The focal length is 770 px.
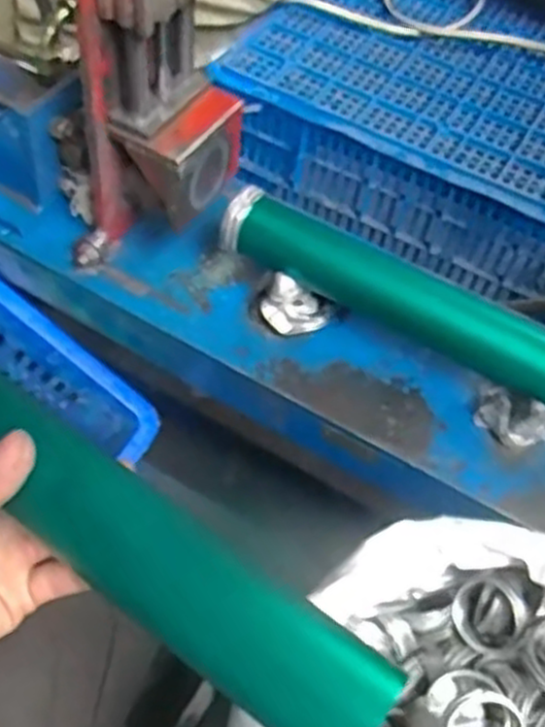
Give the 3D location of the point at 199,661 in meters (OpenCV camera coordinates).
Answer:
(-0.029, 0.120, 0.298)

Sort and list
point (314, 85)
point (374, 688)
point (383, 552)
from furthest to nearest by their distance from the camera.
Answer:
point (314, 85) > point (383, 552) > point (374, 688)

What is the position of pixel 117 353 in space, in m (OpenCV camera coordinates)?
(-0.212, -0.009, 1.045)

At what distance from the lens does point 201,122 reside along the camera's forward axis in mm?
610

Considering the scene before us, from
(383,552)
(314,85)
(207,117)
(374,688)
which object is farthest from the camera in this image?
(314,85)

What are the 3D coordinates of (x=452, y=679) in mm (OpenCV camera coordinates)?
(130, 232, 545)

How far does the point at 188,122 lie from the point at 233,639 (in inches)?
16.79

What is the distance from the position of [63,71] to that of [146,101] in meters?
0.10

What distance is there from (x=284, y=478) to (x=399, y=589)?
583 mm

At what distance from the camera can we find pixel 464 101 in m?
1.08

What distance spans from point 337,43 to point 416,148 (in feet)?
0.78

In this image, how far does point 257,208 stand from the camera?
0.64 m

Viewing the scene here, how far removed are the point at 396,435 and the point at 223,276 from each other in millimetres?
212

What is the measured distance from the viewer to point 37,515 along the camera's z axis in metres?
0.32

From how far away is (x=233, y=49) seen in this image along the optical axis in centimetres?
113.2

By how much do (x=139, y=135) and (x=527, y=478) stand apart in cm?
39.2

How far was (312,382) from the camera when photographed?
0.63 meters

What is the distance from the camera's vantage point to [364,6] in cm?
121.2

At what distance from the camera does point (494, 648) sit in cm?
57.9

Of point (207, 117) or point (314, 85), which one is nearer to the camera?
point (207, 117)

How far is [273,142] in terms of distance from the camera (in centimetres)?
110.0

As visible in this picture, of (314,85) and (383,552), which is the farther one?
(314,85)

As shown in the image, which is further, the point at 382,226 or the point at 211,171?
the point at 382,226
